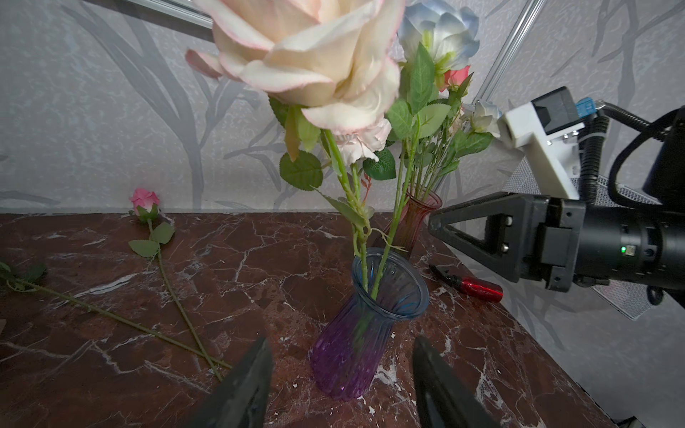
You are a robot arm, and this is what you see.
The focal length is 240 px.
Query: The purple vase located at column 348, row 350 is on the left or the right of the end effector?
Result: right
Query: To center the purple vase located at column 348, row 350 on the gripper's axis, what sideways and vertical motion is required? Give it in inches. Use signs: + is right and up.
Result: [0.5, -8.4]
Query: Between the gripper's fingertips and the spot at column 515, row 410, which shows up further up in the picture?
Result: the gripper's fingertips
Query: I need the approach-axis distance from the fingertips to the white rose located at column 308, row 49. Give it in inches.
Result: 0.9
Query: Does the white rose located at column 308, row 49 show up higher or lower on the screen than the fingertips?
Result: higher
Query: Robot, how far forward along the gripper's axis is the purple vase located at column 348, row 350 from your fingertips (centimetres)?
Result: 15.3
